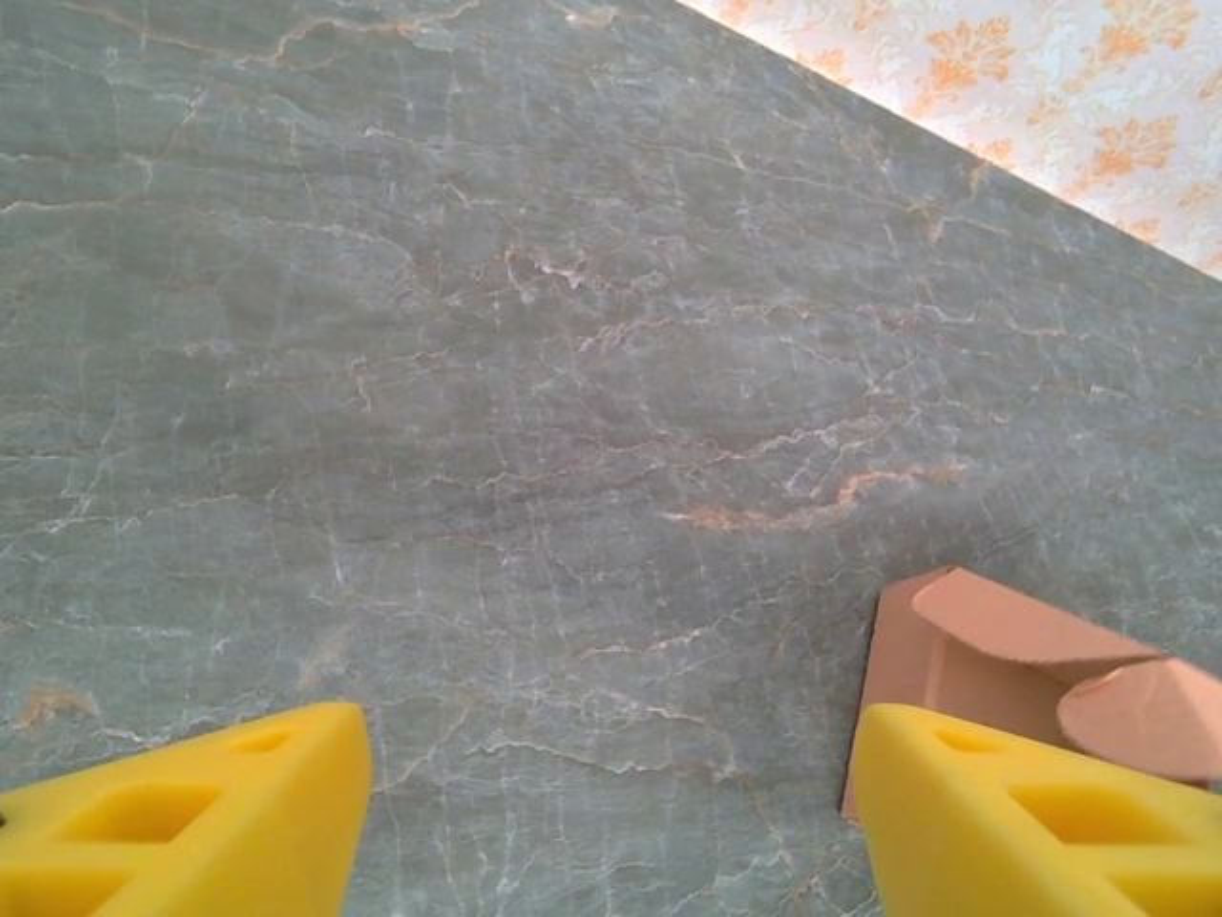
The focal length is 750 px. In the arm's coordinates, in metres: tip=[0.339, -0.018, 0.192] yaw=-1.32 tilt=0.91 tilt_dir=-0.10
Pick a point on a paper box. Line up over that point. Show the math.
Paper box: at (965, 648)
Where the gripper would land: (396, 757)
Offset right in the image: about 0.205 m
Offset up in the image: about 0.039 m
Image right, in the arm's axes = (cos(yaw), sin(yaw)) = (cos(-1.32), sin(-1.32)) = (0.248, -0.969)
Image up, in the arm's axes = (-sin(yaw), cos(yaw)) = (0.969, 0.248)
Move = offset right * image right + offset up * image up = 0.205 * (0.248, -0.969) + 0.039 * (0.969, 0.248) = (0.089, -0.189) m
New position = tip + move = (0.339, -0.018) + (0.089, -0.189) = (0.428, -0.207) m
Distance to move = sqrt(0.089^2 + (-0.189)^2) = 0.209 m
Lined up before the move (within 0.02 m)? 0.209 >= 0.02, so no
